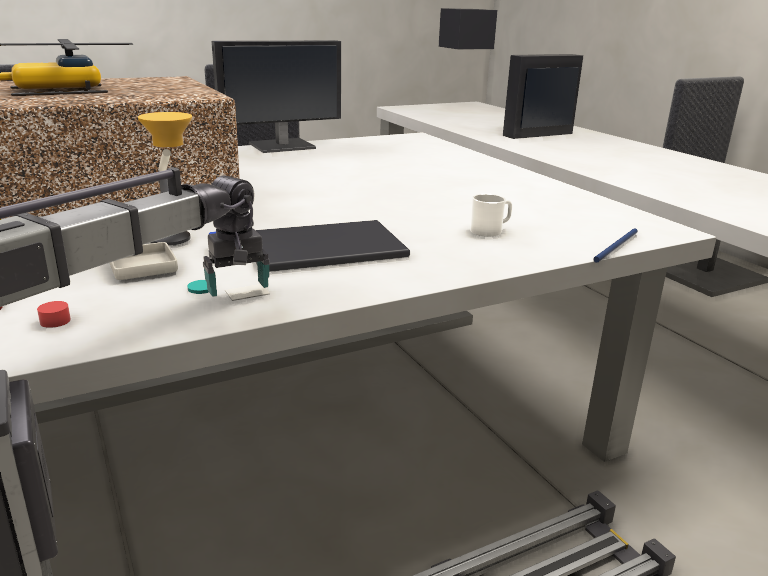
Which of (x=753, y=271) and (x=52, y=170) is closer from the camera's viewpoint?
(x=52, y=170)

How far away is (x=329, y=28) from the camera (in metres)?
4.738

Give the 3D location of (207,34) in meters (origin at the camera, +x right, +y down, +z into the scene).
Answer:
(-1.161, -1.667, 4.375)

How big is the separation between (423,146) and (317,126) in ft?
7.849

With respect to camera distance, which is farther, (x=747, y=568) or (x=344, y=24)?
(x=344, y=24)

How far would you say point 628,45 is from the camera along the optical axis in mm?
4200

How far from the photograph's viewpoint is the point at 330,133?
198.43 inches

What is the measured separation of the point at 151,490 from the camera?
1898mm

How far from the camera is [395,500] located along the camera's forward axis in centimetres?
188.8

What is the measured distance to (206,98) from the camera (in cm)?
181.0

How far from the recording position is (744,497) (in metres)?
1.941

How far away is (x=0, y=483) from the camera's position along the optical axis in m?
0.729

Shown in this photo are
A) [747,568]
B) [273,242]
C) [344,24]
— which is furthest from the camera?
[344,24]

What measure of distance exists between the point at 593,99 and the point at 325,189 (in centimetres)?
306.3

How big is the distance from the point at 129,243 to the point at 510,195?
4.411 ft

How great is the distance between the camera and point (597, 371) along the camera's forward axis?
6.658 ft

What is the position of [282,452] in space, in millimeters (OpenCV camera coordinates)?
(-316, 512, 2070)

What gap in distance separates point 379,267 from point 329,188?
0.680 m

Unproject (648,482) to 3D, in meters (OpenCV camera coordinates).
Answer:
(0.791, 0.582, 1.989)

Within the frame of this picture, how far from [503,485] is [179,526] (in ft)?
3.011

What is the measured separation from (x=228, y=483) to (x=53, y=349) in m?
0.924

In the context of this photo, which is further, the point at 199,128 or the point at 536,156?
the point at 536,156

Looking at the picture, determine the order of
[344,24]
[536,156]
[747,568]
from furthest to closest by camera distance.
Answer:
[344,24] → [536,156] → [747,568]
